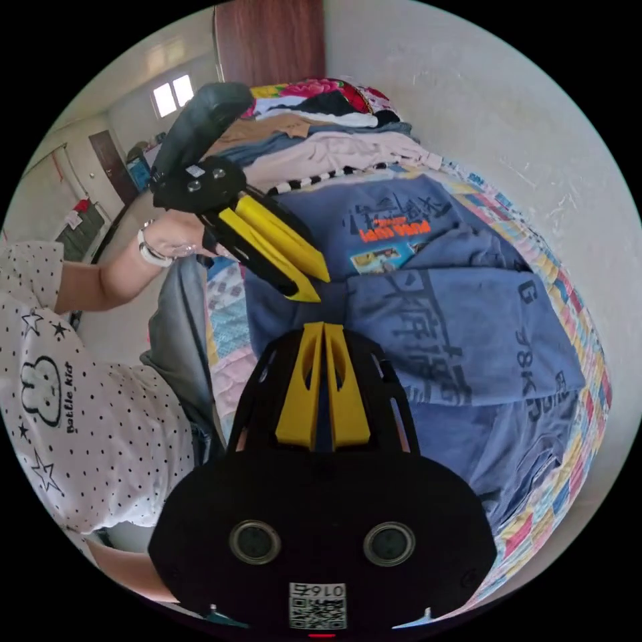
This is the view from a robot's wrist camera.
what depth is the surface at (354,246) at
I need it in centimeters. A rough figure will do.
Around 28 cm.

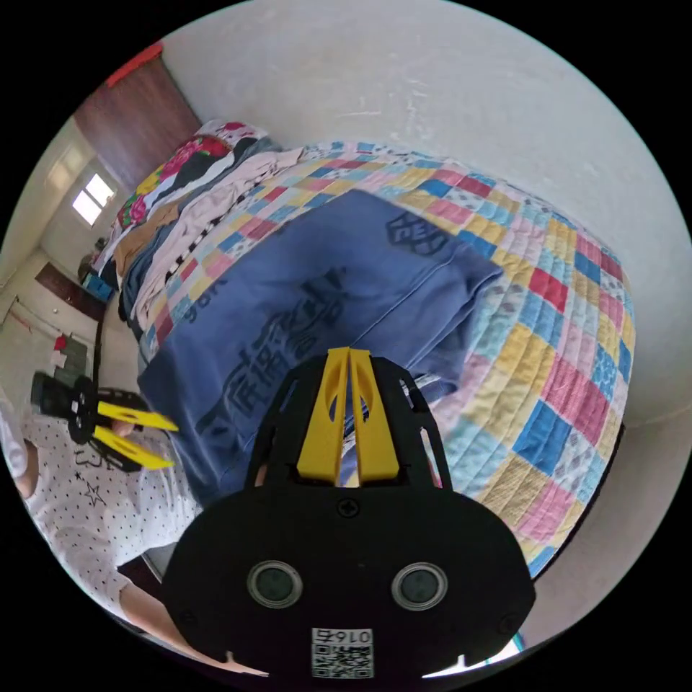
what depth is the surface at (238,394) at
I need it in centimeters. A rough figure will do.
Around 24 cm.

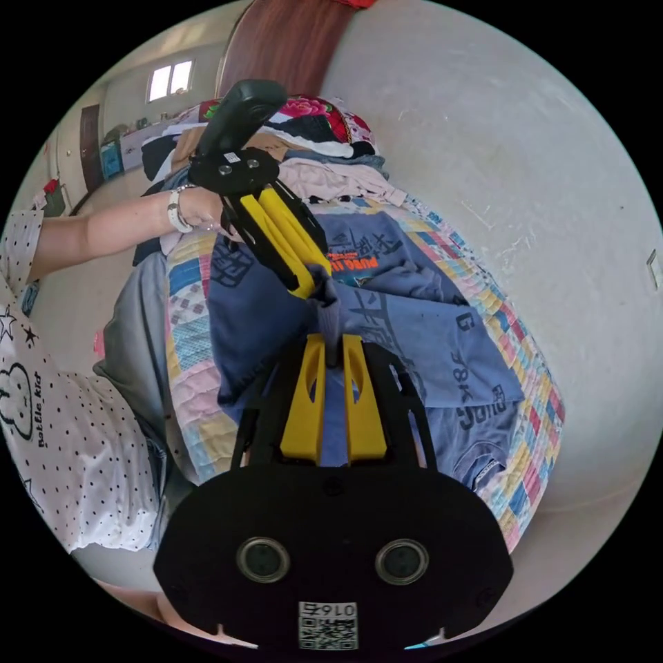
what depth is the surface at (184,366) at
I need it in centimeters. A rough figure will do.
Around 23 cm.

